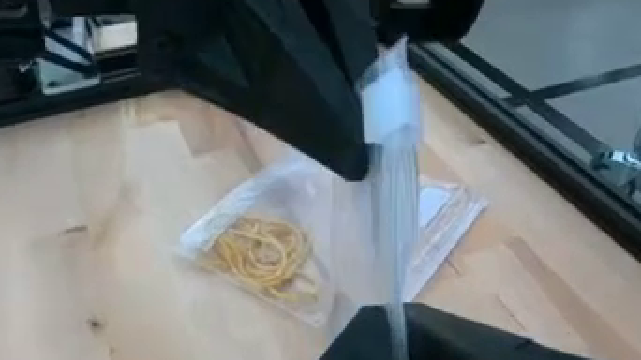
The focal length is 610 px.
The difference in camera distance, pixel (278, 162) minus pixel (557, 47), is -1814 mm.
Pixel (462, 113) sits 524 mm from the camera.
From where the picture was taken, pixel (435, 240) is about 393 mm away.
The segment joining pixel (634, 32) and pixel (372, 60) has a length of 2585 mm.
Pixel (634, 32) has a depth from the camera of 2364 mm.
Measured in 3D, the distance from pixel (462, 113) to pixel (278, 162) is 168 mm.
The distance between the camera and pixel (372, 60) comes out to 144 mm.
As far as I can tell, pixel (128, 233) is 415 mm from the camera.
